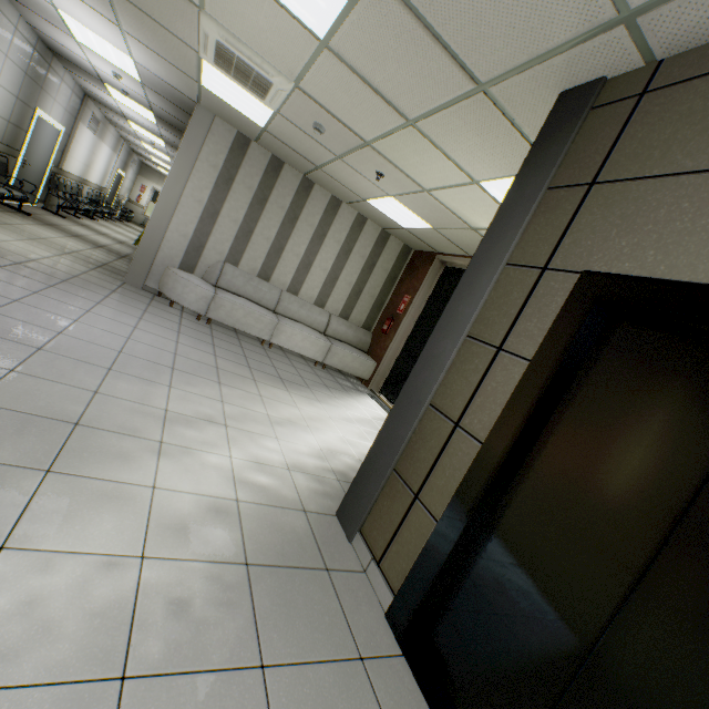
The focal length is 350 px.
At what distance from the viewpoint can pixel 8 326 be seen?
2.97 m

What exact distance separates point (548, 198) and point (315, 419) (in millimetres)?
3317

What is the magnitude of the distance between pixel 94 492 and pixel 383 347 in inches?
257

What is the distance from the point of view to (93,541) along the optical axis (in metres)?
1.58

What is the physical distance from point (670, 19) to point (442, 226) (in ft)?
13.9

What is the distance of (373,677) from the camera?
5.27 ft

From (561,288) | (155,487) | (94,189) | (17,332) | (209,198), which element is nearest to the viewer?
(561,288)

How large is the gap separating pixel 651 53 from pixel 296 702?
11.2ft

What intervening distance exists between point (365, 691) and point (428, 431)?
1.27m

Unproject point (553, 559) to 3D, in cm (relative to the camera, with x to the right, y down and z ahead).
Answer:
(86, 89, 153)

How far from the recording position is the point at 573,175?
2.03m

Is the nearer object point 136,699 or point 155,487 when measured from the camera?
point 136,699

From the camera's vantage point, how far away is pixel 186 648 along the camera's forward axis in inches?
53.4

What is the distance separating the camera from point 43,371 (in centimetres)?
260

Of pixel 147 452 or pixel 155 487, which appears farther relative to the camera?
pixel 147 452

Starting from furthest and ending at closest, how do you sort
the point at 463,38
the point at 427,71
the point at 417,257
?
1. the point at 417,257
2. the point at 427,71
3. the point at 463,38

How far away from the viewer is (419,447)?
2256mm

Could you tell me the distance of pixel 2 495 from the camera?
1.57 m

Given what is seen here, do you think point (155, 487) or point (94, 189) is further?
point (94, 189)

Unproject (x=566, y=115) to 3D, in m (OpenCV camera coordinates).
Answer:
(1.31, -1.47, 2.19)

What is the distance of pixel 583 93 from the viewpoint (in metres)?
2.14

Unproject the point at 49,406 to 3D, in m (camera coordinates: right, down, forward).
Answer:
(-1.96, 0.33, 2.28)

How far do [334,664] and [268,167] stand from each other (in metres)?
7.21
